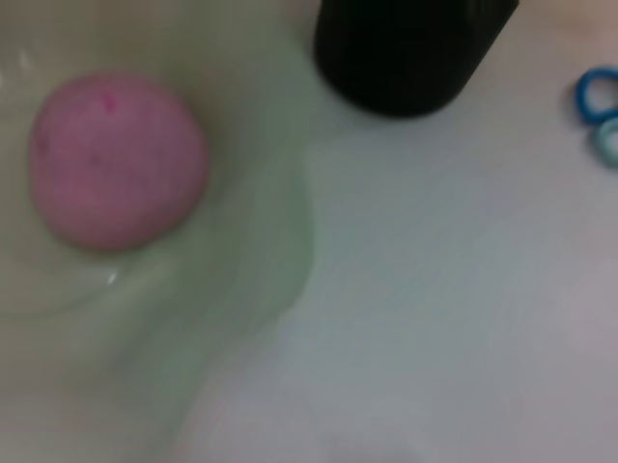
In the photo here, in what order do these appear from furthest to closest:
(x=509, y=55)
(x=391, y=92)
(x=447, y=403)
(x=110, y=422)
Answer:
(x=509, y=55) → (x=391, y=92) → (x=447, y=403) → (x=110, y=422)

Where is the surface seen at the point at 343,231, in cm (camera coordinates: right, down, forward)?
(1.8, -0.1, 25.6)

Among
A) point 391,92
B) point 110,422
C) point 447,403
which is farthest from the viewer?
point 391,92

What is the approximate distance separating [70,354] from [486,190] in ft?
0.626

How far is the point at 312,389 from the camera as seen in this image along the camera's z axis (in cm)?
23.2

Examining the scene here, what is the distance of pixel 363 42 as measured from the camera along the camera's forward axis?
246mm

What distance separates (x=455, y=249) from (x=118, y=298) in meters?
0.144

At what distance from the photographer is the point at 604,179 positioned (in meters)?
0.284

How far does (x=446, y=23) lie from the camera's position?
0.742 feet

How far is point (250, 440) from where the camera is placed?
0.732ft

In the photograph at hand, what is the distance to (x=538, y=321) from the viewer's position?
0.835ft

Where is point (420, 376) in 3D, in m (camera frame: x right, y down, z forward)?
(0.048, 0.058, 0.240)

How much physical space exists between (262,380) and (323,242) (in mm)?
63

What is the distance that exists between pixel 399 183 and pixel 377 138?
0.081 feet

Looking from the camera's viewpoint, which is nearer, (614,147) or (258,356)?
(258,356)

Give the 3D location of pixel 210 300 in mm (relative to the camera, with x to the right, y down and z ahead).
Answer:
(-37, 27, 236)

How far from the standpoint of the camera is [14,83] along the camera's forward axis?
25.7 centimetres

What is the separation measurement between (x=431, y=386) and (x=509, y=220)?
0.086 meters

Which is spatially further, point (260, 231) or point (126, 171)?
point (260, 231)

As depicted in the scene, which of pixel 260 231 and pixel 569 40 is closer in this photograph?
pixel 260 231

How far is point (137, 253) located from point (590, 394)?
0.196 metres

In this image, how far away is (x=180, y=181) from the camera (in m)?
0.225

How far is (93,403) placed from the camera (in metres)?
0.212
